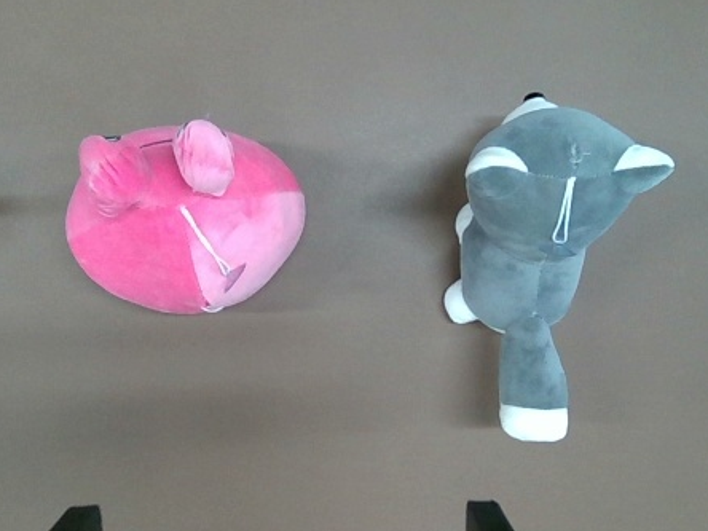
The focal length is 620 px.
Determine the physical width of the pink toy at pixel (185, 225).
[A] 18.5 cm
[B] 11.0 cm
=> A
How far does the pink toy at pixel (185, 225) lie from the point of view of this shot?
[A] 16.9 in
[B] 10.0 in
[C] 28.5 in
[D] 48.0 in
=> A
